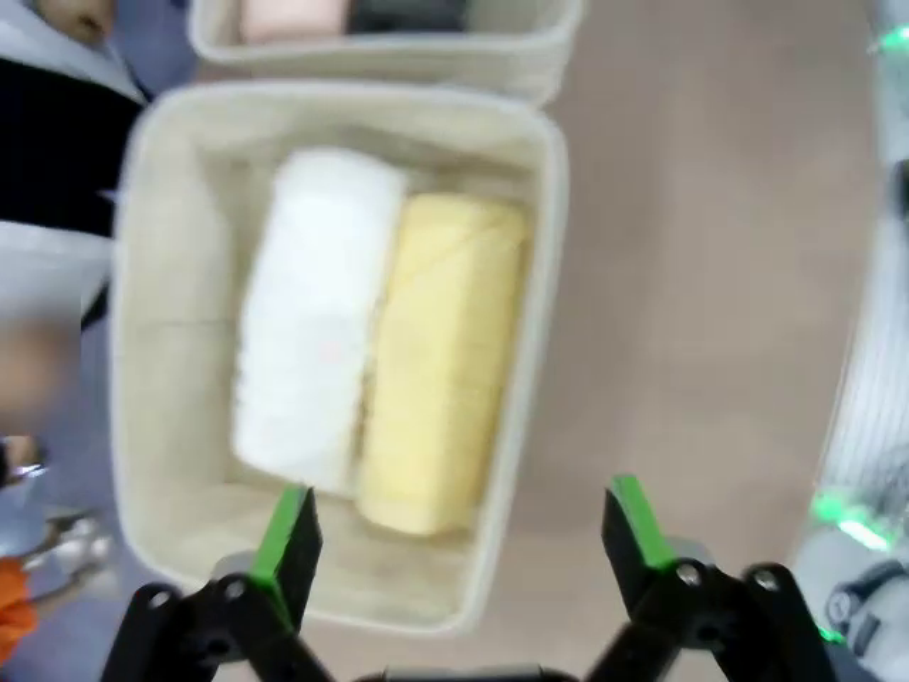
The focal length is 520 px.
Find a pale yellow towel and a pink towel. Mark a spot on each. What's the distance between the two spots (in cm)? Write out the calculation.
Pale yellow towel: at (445, 363), depth ≈ 29.9 cm
Pink towel: at (293, 19), depth ≈ 25.3 cm
Difference in the image plane ≈ 22.4 cm
Depth difference = 29.9 − 25.3 = 4.6 cm
Distance = √(difference in the image plane² + depth difference²) = √(22.4² + 4.6²) = 22.9 cm
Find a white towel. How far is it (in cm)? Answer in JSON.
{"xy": [316, 320], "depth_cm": 30.0}
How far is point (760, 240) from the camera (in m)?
0.348
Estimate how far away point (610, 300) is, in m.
0.362
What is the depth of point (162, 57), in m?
1.147
